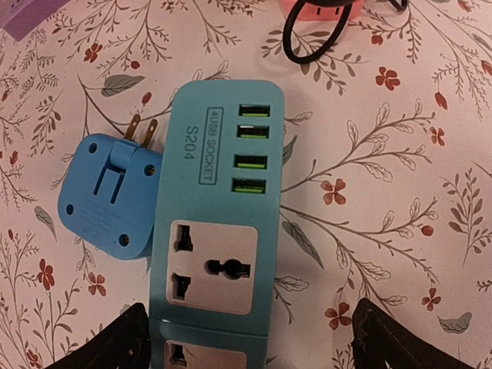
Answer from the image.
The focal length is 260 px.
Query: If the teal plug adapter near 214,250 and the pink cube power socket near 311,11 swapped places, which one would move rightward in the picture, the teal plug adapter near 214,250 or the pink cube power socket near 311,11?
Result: the teal plug adapter
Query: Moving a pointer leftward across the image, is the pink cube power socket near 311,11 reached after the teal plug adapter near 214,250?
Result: no
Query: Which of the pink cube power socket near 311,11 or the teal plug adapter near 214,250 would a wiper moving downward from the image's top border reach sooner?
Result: the pink cube power socket
